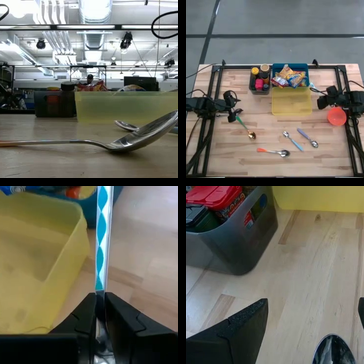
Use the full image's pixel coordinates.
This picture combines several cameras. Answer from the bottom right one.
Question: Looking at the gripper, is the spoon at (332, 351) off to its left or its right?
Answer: right

